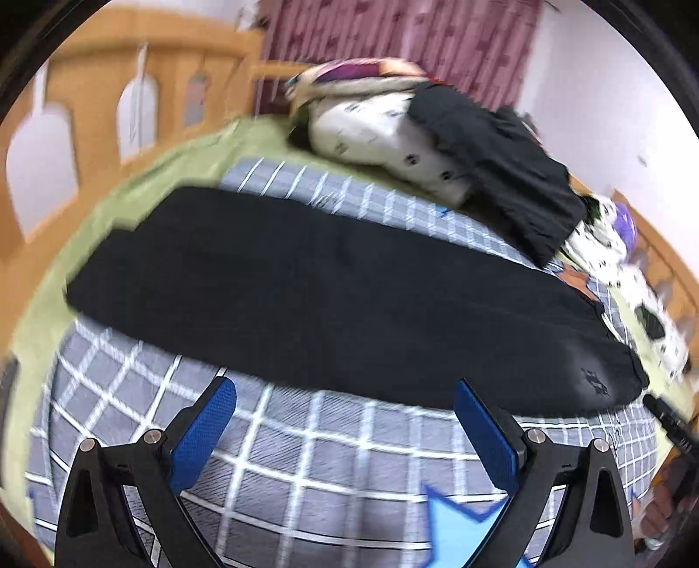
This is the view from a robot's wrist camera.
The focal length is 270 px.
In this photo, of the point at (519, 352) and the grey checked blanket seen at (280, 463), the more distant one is the point at (519, 352).
